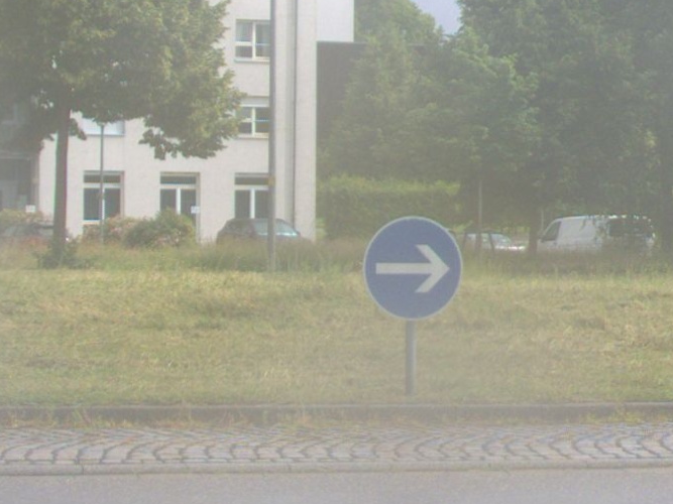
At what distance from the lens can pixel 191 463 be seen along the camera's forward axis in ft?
56.5

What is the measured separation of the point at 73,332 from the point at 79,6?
55.6 metres

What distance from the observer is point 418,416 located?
19454 mm

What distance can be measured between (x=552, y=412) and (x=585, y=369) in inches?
89.6

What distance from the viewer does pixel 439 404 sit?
64.4 feet

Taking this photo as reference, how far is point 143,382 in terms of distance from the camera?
19.9 meters

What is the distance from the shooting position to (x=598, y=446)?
64.7ft

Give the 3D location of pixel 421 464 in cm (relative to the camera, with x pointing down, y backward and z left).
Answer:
(104, -1708, -42)

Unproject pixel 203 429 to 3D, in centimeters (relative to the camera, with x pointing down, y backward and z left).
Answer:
(95, -1864, 71)

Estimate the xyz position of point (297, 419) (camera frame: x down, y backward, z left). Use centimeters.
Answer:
(92, -1907, 22)

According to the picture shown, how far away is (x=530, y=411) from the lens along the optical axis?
1946cm

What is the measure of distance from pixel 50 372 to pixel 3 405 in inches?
71.2

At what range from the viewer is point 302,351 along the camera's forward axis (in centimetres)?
2262

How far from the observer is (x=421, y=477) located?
55.8ft

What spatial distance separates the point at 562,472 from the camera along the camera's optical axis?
1720 cm

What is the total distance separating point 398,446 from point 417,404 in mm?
1938

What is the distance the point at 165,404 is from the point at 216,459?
6.06ft

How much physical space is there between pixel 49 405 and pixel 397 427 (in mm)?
1989
